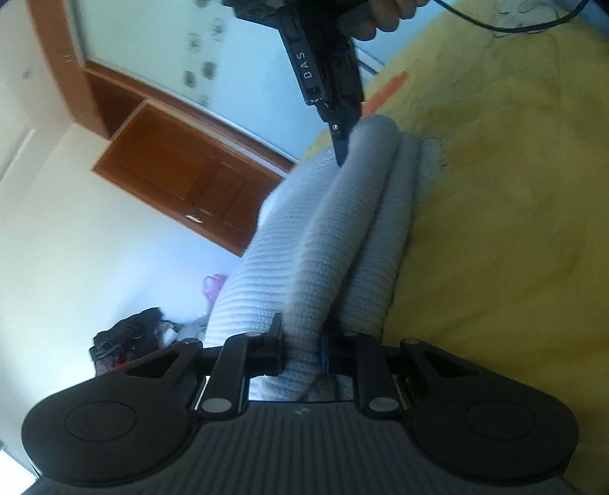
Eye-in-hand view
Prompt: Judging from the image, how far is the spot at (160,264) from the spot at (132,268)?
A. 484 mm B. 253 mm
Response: B.

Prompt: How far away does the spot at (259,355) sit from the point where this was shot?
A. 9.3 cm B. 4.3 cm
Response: A.

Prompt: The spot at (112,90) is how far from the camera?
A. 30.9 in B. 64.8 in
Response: B.

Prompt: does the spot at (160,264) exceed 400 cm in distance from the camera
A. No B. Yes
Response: A.

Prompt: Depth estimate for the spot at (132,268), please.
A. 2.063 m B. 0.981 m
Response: A.

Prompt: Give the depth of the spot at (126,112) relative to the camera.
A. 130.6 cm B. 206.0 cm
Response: B.

